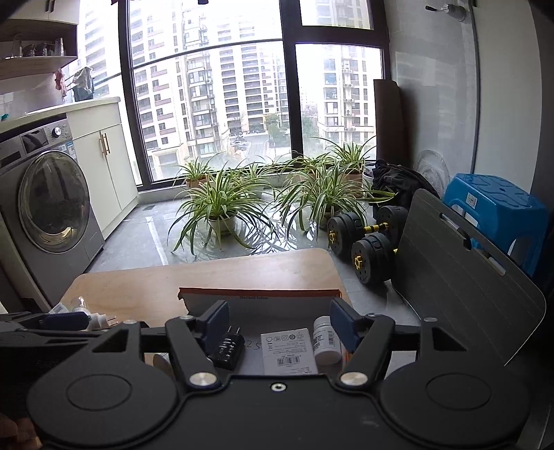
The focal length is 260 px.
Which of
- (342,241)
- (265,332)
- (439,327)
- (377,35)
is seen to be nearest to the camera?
(439,327)

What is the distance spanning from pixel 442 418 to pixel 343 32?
201.0cm

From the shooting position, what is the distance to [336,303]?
12.1 centimetres

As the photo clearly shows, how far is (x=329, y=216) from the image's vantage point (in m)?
1.20

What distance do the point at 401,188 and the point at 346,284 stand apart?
57.7 centimetres

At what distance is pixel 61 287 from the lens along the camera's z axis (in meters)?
0.91

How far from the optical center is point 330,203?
3.891 ft

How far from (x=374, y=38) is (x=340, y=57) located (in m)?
0.32

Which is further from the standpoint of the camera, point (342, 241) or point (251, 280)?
point (342, 241)

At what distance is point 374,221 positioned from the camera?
119.6 cm

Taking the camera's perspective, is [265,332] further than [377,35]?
No

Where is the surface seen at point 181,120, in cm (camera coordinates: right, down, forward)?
(-71.1, -89.9, 165.5)

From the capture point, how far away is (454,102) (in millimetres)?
919

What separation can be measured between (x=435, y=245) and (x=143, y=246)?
1.39 meters

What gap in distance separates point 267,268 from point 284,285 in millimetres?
57

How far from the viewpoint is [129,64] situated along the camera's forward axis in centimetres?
134.0

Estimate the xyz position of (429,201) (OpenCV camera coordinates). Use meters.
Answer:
(0.457, -0.128, 0.683)

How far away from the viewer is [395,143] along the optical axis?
1.45 meters

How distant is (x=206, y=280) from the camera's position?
0.44 m

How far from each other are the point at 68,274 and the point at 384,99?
6.693ft

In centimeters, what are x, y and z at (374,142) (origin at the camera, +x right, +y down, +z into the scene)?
(68.5, -72.6, 166.5)

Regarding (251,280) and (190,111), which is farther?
(190,111)

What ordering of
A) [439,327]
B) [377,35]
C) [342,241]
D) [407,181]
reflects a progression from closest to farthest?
[439,327], [342,241], [407,181], [377,35]
